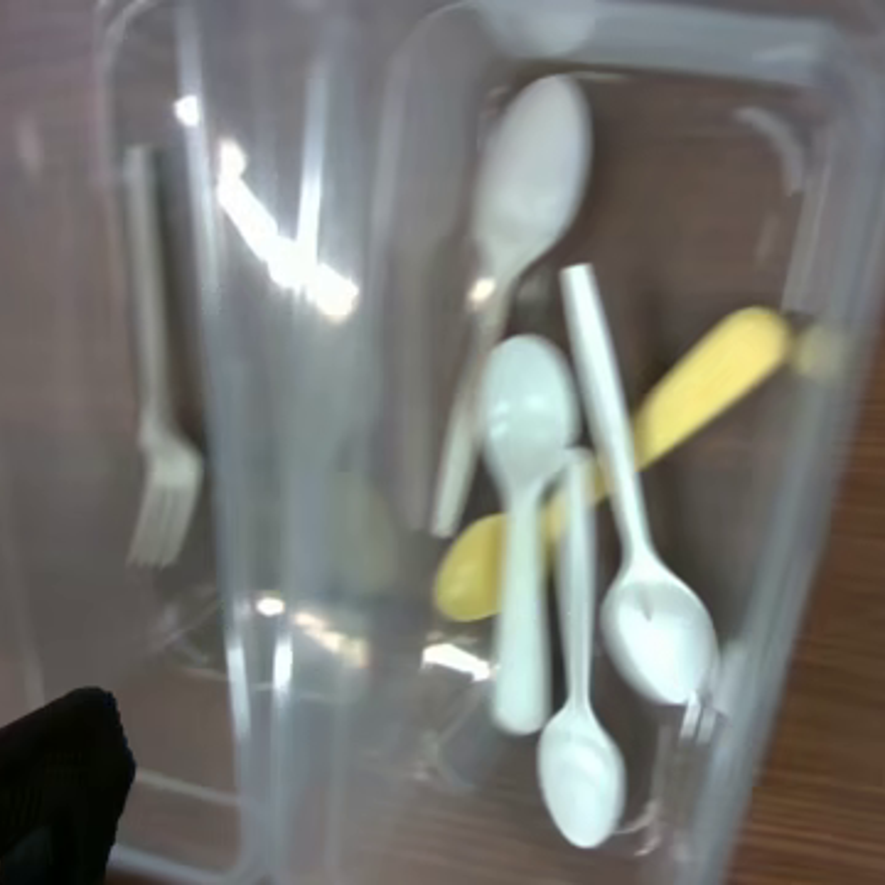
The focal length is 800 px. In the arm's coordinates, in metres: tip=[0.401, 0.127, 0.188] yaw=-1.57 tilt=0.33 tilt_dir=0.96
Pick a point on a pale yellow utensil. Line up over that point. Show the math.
Pale yellow utensil: pixel (738, 355)
Going straight down, the gripper lands at: (661, 417)
Error right in the picture: about 0.023 m
Error up in the picture: about 0.022 m
Picture right, in the arm's axes = (cos(yaw), sin(yaw)) = (cos(-1.57), sin(-1.57)) = (0.001, -1.000)
Picture up, in the arm's axes = (-sin(yaw), cos(yaw)) = (1.000, 0.001)
Move = error right * picture right + error up * picture up = 0.023 * (0.001, -1.000) + 0.022 * (1.000, 0.001) = (0.022, -0.023) m
New position = tip + move = (0.401, 0.127) + (0.022, -0.023) = (0.423, 0.104) m
Distance to move = sqrt(0.022^2 + (-0.023)^2) = 0.032 m
Lined up before the move (within 0.02 m)? 0.032 >= 0.02, so no
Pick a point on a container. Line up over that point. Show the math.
Container: pixel (333, 773)
Going straight down, the gripper lands at: (661, 417)
Error right in the picture: about -0.141 m
Error up in the picture: about -0.180 m
Picture right, in the arm's axes = (cos(yaw), sin(yaw)) = (cos(-1.57), sin(-1.57)) = (0.001, -1.000)
Picture up, in the arm's axes = (-sin(yaw), cos(yaw)) = (1.000, 0.001)
Move = error right * picture right + error up * picture up = -0.141 * (0.001, -1.000) + (-0.180) * (1.000, 0.001) = (-0.180, 0.141) m
New position = tip + move = (0.401, 0.127) + (-0.180, 0.141) = (0.221, 0.268) m
Distance to move = sqrt((-0.180)^2 + 0.141^2) = 0.229 m
Lined up before the move (within 0.02 m)? 0.229 >= 0.02, so no
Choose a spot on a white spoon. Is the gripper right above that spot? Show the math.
White spoon: pixel (542, 143)
Going straight down, the gripper lands at: (661, 417)
Error right in the picture: about -0.044 m
Error up in the picture: about 0.089 m
Picture right, in the arm's axes = (cos(yaw), sin(yaw)) = (cos(-1.57), sin(-1.57)) = (0.001, -1.000)
Picture up, in the arm's axes = (-sin(yaw), cos(yaw)) = (1.000, 0.001)
Move = error right * picture right + error up * picture up = -0.044 * (0.001, -1.000) + 0.089 * (1.000, 0.001) = (0.089, 0.044) m
New position = tip + move = (0.401, 0.127) + (0.089, 0.044) = (0.490, 0.171) m
Distance to move = sqrt(0.089^2 + 0.044^2) = 0.099 m
Lined up (within 0.02 m)? 0.099 >= 0.02, so no
